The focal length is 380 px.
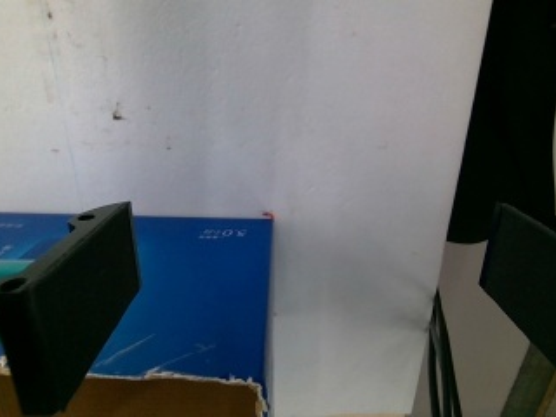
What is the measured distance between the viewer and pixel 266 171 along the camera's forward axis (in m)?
0.29

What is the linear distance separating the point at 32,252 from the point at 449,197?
298mm

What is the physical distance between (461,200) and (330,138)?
19.7cm

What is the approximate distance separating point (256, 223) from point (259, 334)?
4.95 inches

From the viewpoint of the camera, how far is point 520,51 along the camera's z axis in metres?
0.35

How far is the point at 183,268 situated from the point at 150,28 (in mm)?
162

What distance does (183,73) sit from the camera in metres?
0.26

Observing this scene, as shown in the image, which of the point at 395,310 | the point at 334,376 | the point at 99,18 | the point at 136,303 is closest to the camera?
the point at 136,303

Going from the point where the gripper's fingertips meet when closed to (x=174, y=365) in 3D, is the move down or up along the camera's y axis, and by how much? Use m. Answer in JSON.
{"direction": "down", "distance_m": 0.060}

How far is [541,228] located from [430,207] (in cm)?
22.7

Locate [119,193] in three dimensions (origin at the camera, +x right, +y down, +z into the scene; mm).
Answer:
(-125, -12, 295)

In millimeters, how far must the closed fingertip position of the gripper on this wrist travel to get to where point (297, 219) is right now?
188

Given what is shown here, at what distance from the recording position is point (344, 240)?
308 mm

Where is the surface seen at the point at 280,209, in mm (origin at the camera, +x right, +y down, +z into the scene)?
(2, 1, 299)

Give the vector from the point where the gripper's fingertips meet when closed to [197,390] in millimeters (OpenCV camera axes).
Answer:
(-42, 67, 41)

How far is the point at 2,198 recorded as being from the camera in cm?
29.8

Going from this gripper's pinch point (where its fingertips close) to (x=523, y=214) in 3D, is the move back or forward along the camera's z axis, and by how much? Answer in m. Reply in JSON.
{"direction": "back", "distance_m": 0.029}

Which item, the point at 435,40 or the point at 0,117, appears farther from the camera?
the point at 0,117

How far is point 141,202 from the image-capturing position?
298 millimetres

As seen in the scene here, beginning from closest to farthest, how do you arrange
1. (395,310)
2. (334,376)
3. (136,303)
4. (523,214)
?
(523,214) → (136,303) → (395,310) → (334,376)

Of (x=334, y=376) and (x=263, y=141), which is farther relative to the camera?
(x=334, y=376)

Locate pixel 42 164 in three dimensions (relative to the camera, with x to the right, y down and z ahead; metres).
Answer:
(-0.181, -0.034, 0.288)

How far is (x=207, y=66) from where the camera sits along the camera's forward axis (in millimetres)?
261

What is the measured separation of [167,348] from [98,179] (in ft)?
0.57

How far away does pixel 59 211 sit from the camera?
11.86 inches

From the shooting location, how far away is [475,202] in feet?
1.29

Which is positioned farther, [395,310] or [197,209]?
[395,310]
